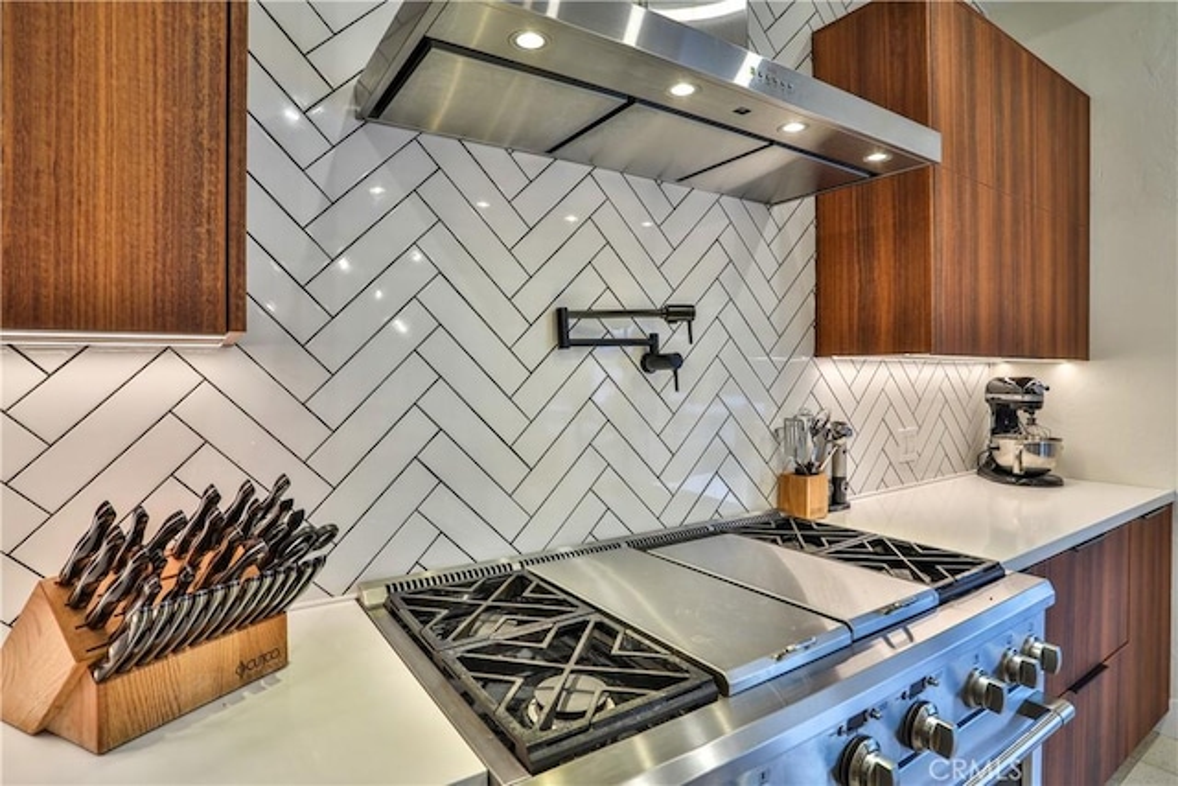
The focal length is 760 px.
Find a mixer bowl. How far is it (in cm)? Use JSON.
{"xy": [1026, 453], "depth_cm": 281.0}
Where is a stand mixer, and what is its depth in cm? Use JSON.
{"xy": [1018, 435], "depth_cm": 284.9}
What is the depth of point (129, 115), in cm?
110.2
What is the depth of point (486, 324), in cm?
177.0
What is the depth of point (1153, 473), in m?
2.82
